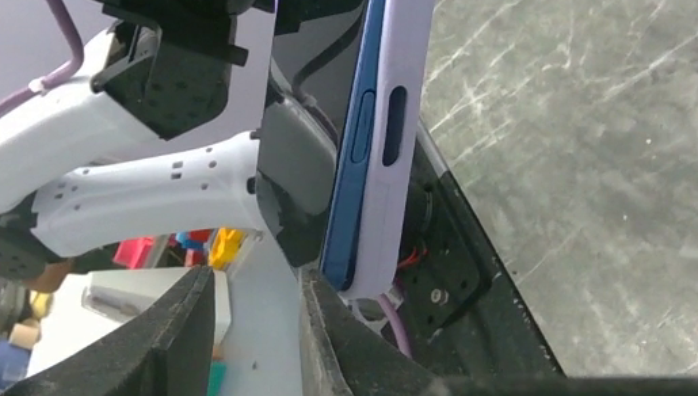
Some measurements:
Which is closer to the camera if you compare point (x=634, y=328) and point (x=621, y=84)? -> point (x=634, y=328)
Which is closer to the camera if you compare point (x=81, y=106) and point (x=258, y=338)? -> point (x=81, y=106)
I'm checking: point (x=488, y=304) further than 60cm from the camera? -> No
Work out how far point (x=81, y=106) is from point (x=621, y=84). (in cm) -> 32.3
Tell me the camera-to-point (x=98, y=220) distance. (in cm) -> 43.5
